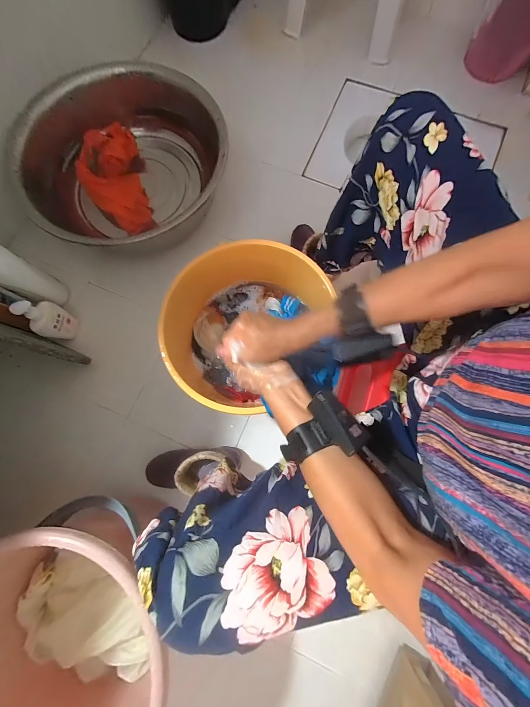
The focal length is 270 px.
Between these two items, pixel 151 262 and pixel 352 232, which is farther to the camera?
pixel 151 262

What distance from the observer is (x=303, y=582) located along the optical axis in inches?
10.40

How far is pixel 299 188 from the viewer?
895 mm

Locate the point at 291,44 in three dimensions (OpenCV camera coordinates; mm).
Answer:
(98, -1167, 1040)

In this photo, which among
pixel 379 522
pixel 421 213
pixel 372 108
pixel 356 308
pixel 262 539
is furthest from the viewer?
pixel 372 108

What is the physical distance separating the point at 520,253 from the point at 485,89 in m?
1.216

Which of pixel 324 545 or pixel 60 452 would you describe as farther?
pixel 60 452

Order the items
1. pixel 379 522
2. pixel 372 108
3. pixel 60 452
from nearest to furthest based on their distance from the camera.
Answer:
pixel 379 522
pixel 60 452
pixel 372 108

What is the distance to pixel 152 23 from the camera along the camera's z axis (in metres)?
1.079

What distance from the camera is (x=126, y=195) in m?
0.816

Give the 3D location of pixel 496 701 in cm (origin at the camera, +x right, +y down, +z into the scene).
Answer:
(11.4, 17.1, 13.5)

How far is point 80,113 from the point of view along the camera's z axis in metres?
0.865

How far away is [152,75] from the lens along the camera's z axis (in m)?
0.780

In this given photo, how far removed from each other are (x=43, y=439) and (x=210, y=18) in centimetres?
167.6

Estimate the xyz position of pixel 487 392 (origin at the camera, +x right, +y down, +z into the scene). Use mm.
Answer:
(209, 36, 258)

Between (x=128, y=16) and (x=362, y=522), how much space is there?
1.804 metres

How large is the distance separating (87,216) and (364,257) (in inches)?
32.96

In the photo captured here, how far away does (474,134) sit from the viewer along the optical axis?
951 mm

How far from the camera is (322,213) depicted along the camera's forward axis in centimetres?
90.2

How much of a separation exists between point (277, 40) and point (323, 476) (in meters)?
1.486

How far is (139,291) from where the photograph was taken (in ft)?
2.686

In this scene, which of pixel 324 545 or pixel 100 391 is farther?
pixel 100 391

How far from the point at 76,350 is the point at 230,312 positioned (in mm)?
494
